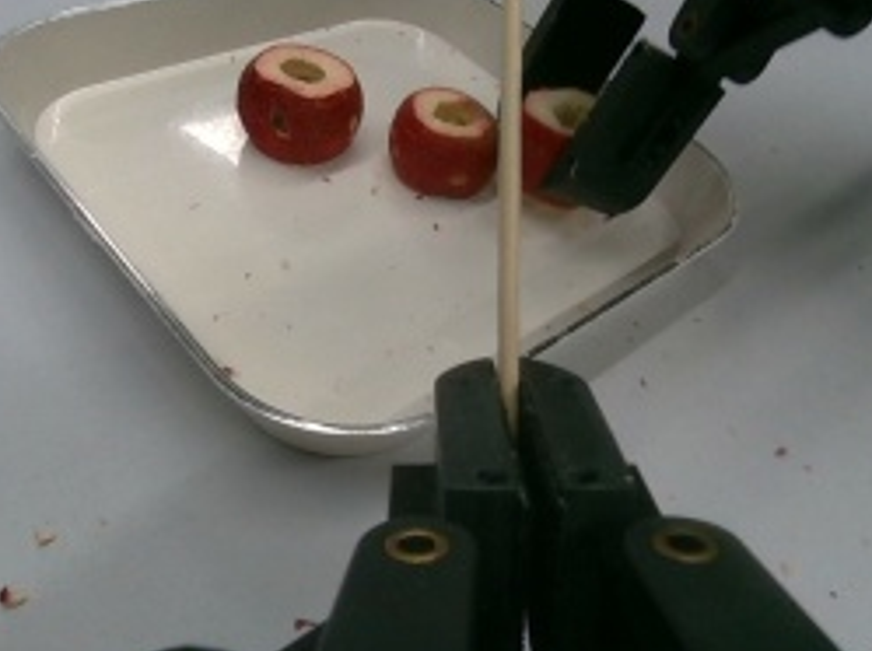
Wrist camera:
<question>Say how far the white tray at pixel [313, 274] is from the fruit at pixel [295, 82].
1. 3.1 cm 2. 4.9 cm 3. 7.8 cm</question>
<answer>2</answer>
<question>Would the fruit at pixel [295, 82] make it through a 2 cm-wide passage?
1. No 2. Yes</question>
<answer>1</answer>
<question>The fruit at pixel [295, 82] — depth?
1. 18.4 cm 2. 36.4 cm 3. 72.1 cm 4. 142.7 cm</question>
<answer>1</answer>
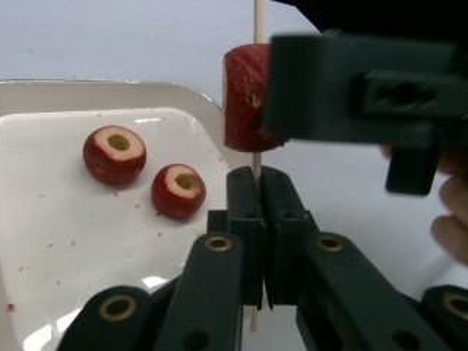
<question>Say how far the white tray at pixel [68, 237] is from the red cored fruit at pixel [113, 149].
1. 2.7 cm 2. 0.9 cm 3. 4.6 cm 4. 1.6 cm</question>
<answer>3</answer>
<question>Would the red cored fruit at pixel [113, 149] make it through a 1 cm-wide passage?
1. Yes 2. No</question>
<answer>2</answer>
<question>The red cored fruit at pixel [113, 149] — depth?
1. 30.0 cm 2. 56.9 cm 3. 15.8 cm 4. 108.0 cm</question>
<answer>3</answer>
